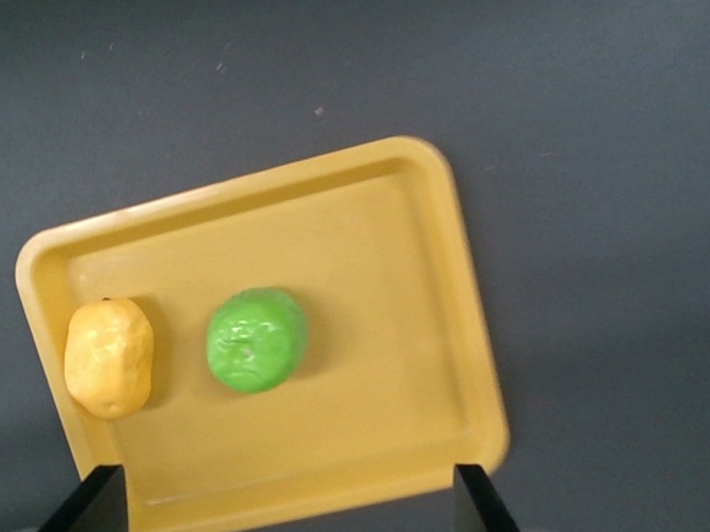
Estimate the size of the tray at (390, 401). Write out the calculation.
Real size ≈ 32.0 cm
Edges: (56, 406), (477, 297)
Size in the image = √((477 - 56)² + (406 - 297)²) = 435 px
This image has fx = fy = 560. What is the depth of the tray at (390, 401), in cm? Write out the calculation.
Depth = focal length · real size / size in the image = 560 · 32.0 / 435 = 41.2 cm
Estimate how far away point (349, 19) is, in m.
0.398
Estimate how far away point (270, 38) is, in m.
0.401
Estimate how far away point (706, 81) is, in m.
0.393
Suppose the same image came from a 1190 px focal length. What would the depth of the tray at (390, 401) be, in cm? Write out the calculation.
Depth = focal length · real size / size in the image = 1190 · 32.0 / 435 = 87.5 cm
